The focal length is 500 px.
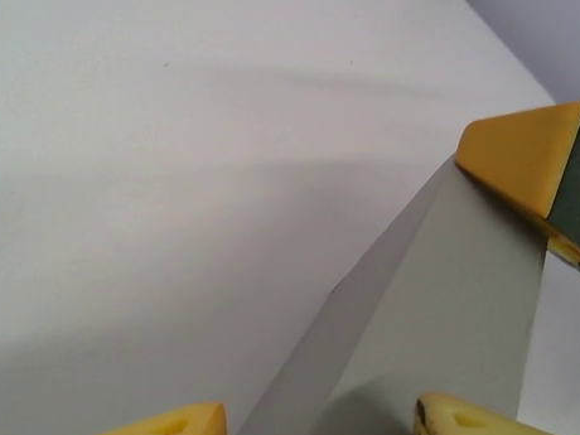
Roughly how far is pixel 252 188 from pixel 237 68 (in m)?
0.097

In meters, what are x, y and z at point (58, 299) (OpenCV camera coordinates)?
(-0.082, 0.029, 0.176)

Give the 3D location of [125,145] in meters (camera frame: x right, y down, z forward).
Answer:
(-0.076, -0.033, 0.233)

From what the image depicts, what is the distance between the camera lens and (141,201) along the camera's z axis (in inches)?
8.60

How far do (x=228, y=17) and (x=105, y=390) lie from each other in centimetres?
26.4

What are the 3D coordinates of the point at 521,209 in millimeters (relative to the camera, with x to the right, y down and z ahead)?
(69, -2, 145)

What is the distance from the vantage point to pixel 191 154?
0.818 ft

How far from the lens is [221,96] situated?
0.288 meters

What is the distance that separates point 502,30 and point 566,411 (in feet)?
1.945

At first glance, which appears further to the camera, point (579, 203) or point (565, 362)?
point (565, 362)

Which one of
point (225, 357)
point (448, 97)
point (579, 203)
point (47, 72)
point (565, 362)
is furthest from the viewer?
point (448, 97)

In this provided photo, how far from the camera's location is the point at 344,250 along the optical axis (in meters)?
0.257

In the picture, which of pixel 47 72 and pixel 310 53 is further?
pixel 310 53

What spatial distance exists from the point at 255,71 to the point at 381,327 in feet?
0.818

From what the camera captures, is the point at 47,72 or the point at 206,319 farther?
the point at 47,72

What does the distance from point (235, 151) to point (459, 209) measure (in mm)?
151

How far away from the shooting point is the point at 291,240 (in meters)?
0.245

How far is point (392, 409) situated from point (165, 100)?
8.55 inches

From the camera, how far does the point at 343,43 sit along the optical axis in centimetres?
40.0

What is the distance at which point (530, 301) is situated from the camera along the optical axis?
0.413 feet

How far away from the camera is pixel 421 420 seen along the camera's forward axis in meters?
0.077

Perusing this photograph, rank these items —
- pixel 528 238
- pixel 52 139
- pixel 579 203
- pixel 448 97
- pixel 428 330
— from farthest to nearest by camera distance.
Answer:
pixel 448 97, pixel 52 139, pixel 528 238, pixel 579 203, pixel 428 330

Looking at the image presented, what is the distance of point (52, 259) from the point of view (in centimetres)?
18.4
